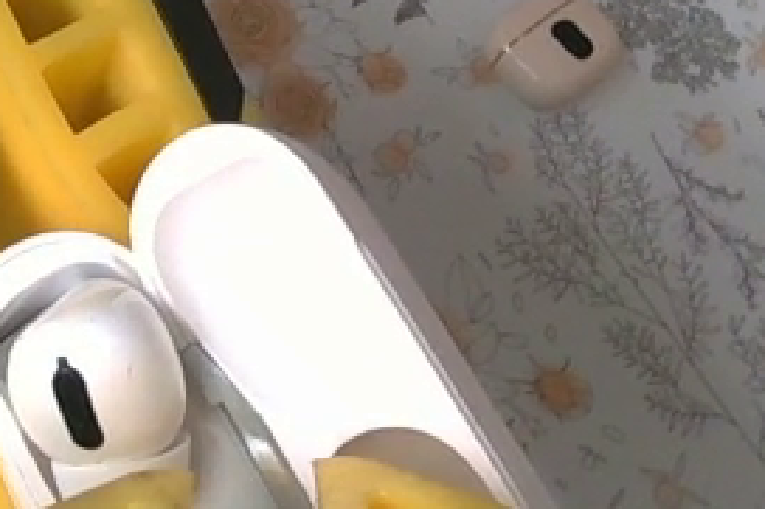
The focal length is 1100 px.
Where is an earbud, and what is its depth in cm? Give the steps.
Pixel: (94, 372)
Edges: (95, 282), (95, 462)
Span in pixels = 462 − 282 = 180 px
True span ≈ 1.6 cm
Depth = focal length × true span / span in pixels = 1100 × 1.6 / 180 = 9.8 cm
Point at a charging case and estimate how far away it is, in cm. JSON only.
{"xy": [268, 265], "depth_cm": 10.1}
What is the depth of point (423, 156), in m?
0.429
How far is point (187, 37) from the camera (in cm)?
12.3
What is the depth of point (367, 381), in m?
0.098
